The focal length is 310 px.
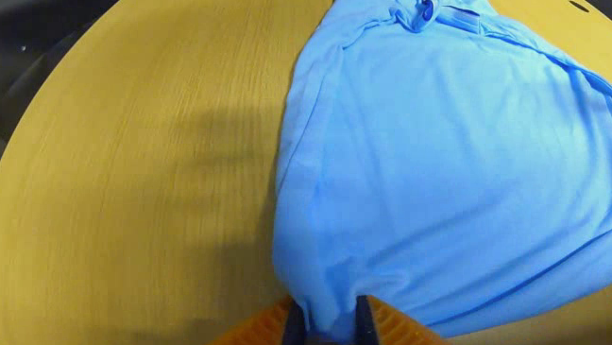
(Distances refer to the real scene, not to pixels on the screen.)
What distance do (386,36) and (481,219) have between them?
19.9 cm

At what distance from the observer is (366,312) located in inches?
4.59

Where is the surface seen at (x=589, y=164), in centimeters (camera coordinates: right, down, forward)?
(22.6, -0.8, 16.2)

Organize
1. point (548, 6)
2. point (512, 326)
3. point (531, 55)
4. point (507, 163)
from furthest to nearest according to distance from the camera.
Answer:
1. point (548, 6)
2. point (531, 55)
3. point (507, 163)
4. point (512, 326)

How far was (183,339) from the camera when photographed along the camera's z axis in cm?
13.0

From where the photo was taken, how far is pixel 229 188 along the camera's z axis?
177mm

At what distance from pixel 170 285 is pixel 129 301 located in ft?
0.105

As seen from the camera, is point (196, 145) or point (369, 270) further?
point (196, 145)

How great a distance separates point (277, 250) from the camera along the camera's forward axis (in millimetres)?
145

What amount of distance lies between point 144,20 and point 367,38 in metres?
0.298

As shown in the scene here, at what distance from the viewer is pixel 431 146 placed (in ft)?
0.593

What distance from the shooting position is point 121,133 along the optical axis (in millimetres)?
206

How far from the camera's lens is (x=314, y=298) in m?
0.129

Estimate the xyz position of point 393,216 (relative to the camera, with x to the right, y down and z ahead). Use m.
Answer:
(0.048, 0.028, 0.158)

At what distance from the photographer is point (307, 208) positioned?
15.7 cm

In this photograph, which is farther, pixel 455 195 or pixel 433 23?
pixel 433 23

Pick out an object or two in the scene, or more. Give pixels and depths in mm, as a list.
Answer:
- desk (127,185): 181 mm

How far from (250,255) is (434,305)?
0.101m
